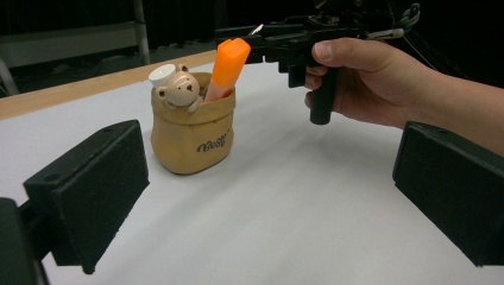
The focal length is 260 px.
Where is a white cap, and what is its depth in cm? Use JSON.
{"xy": [159, 74], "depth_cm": 21.8}
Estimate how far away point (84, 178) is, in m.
0.061
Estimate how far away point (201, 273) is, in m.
0.181
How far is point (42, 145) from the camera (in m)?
0.269
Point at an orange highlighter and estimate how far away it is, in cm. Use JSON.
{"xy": [233, 49], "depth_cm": 19.4}
